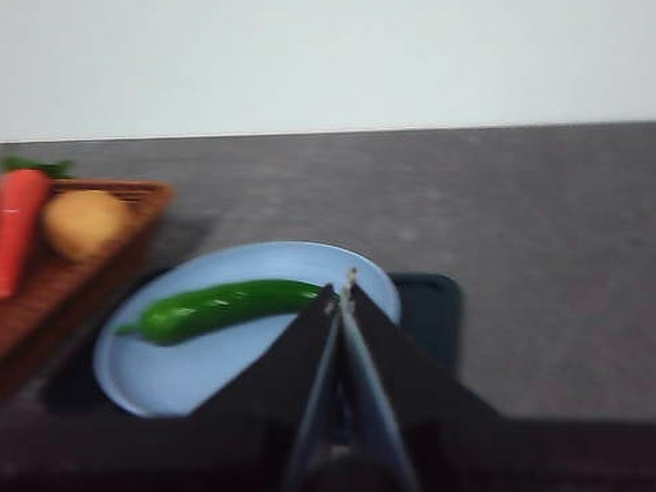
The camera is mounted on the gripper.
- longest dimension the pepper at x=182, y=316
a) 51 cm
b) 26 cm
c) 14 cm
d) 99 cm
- c
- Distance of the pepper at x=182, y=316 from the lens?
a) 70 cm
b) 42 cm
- b
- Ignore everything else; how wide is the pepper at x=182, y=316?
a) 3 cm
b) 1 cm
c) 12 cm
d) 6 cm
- a
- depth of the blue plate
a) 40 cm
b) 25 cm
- a
